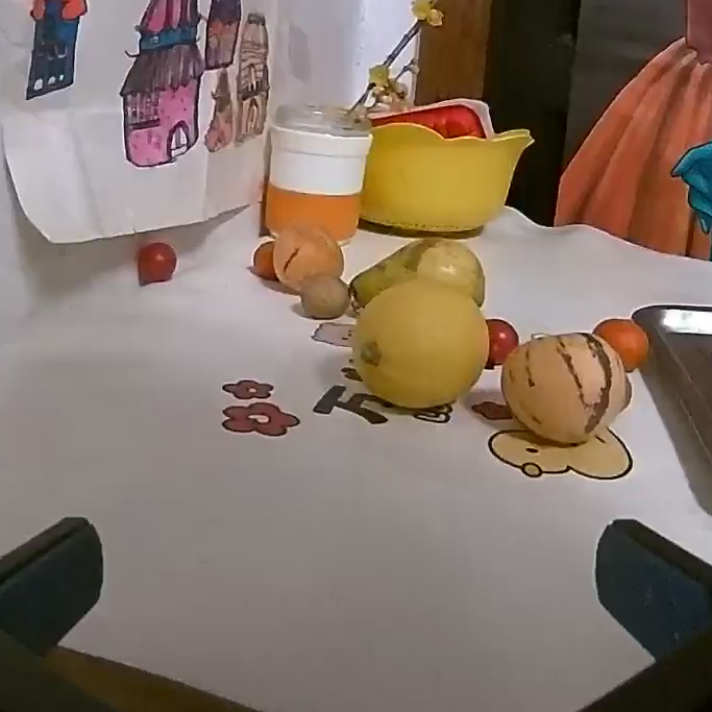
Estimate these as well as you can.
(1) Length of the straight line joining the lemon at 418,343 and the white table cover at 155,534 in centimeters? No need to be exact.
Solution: 14 cm
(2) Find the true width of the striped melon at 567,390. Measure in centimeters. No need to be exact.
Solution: 5 cm
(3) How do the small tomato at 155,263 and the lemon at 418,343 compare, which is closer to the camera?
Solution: the lemon
